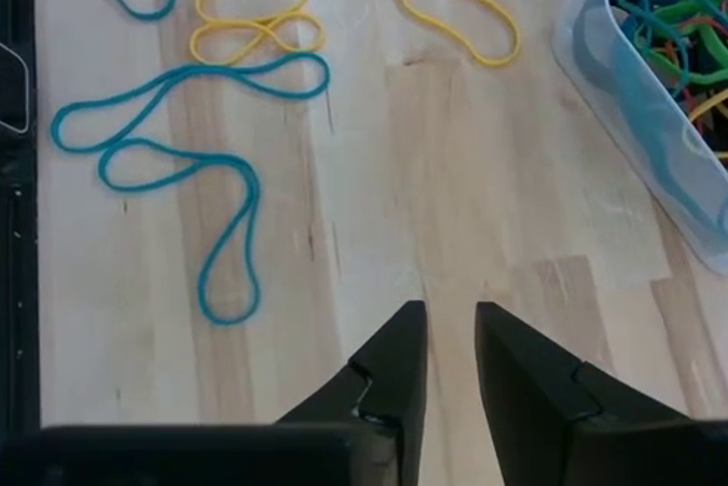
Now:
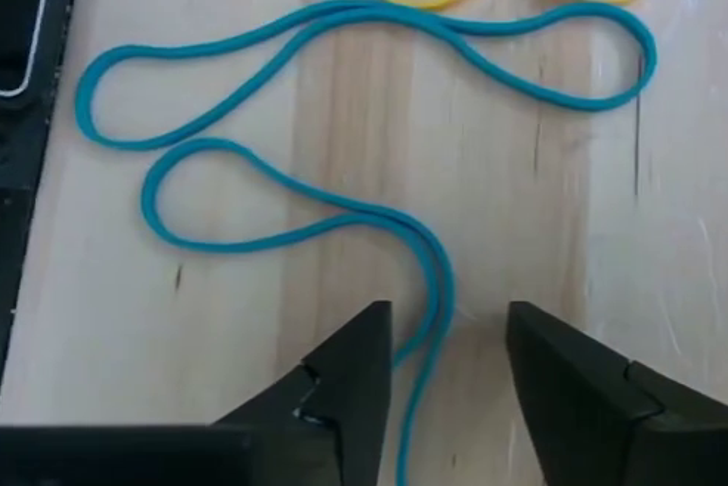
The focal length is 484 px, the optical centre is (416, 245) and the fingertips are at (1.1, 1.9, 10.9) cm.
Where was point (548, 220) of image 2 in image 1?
[295, 146]
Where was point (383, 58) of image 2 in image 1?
[207, 90]
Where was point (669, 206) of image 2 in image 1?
[347, 130]
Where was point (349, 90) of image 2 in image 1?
[194, 106]
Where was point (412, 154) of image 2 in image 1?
[229, 129]
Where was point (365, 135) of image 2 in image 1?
[206, 124]
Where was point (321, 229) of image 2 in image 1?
[192, 170]
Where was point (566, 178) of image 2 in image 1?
[300, 127]
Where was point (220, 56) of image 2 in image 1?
[125, 101]
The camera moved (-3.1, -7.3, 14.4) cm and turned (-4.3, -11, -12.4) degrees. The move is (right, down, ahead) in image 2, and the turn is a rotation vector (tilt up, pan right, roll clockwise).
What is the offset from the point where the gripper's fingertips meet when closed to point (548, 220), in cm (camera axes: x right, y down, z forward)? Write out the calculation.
Match in image 1: (295, 146)
Lens distortion: small
Corrected for the turn = (295, 146) rotated by (4.3, 11, 12.4) degrees = (416, 97)
Shift in x = 416 - 548 = -132 px
Pixels from centre = 416 - 416 = 0 px
Depth = (focal length · move right - pixels from centre · move ahead) / shift = (484 · (-3.1) - 0 · 14.4) / (-132) = (-1500.4 - 0) / (-132) = -1500.4 / (-132) = 11.4 cm
Right of the camera = (x - centre x) · depth / focal length = (548 - 416) · 11.4 / 484 = 3.1 cm
Down from the camera = (y - centre y) · depth / focal length = (220 - 245) · 11.4 / 484 = -0.6 cm
Offset = (right, down, depth) - fingertips = (3.1, -0.6, 11.4) - (1.1, 1.9, 10.9) = (2.0, -2.5, 0.5) cm
If I closed now, would that point be between the fingertips? no
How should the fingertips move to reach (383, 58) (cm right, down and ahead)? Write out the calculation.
Match in image 1: (207, 90)
Lens distortion: small, but the point shifts too little to triangulate reliably
Depth by eye ≈ 12.2 cm
Right of the camera = (x - centre x) · depth / focal length = (383 - 416) · 12.2 / 484 = -0.8 cm
Down from the camera = (y - centre y) · depth / focal length = (58 - 245) · 12.2 / 484 = -4.7 cm
Offset = (right, down, depth) - fingertips = (-0.8, -4.7, 12.2) - (1.1, 1.9, 10.9) = (-1.9, -6.6, 1.3) cm
If I closed now, would that point be between the fingertips? no
